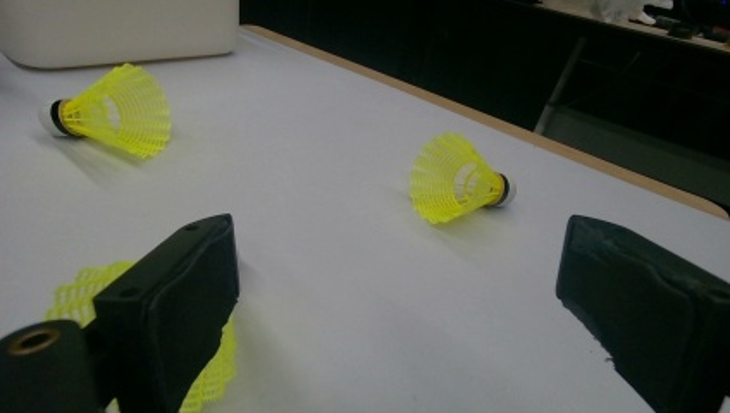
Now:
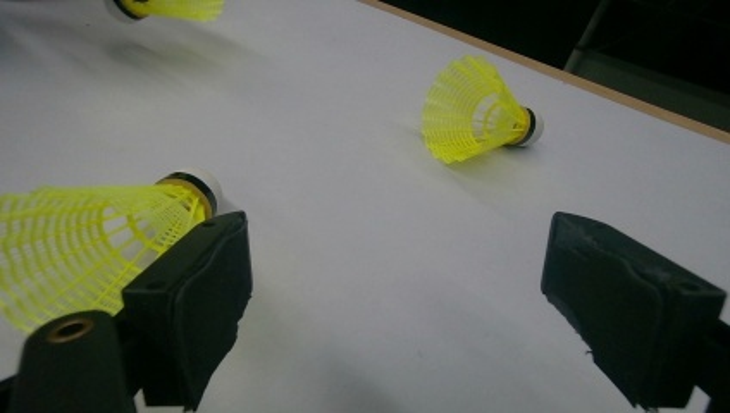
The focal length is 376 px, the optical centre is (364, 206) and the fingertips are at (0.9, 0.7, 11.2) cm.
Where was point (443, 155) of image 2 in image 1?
[429, 216]
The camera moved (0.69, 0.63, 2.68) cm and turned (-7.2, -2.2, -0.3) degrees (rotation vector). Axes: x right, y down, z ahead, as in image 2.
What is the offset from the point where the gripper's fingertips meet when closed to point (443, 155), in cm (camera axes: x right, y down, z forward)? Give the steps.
Match in image 1: (429, 216)
Lens distortion: small
Without the rotation = (429, 216) rotated by (7.2, 2.2, 0.3) degrees = (444, 169)
Shift in y = 169 - 155 = 14 px
Pixels from centre = 169 - 206 = -37 px
Depth = (focal length · move down - pixels from centre · move ahead) / shift = (376 · 0.63 - (-37) · 2.68) / 14 = (236.88 - (-99.16)) / 14 = 336.04 / 14 = 24.0 cm
Right of the camera = (x - centre x) · depth / focal length = (443 - 364) · 24.0 / 376 = 5.0 cm
Down from the camera = (y - centre y) · depth / focal length = (155 - 206) · 24.0 / 376 = -3.3 cm
Offset = (right, down, depth) - fingertips = (5.0, -3.3, 24.0) - (0.9, 0.7, 11.2) = (4.1, -4.0, 12.8) cm
Between the fingers? no
